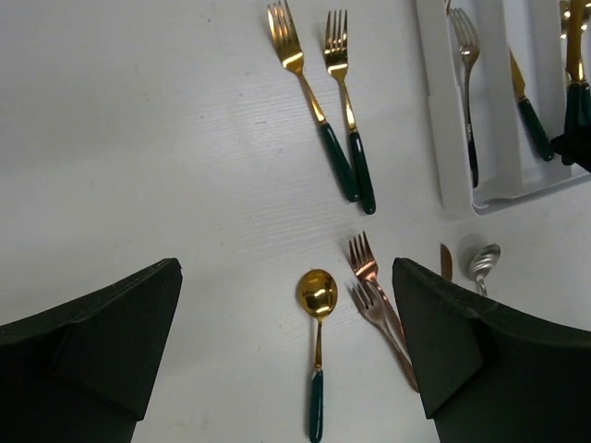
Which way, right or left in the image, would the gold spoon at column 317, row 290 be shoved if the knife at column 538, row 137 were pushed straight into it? Left
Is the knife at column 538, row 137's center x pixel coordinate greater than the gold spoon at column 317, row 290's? Yes
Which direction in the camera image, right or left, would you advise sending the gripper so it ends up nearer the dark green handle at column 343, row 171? Right
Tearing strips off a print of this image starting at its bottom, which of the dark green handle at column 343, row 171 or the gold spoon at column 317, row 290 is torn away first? The gold spoon
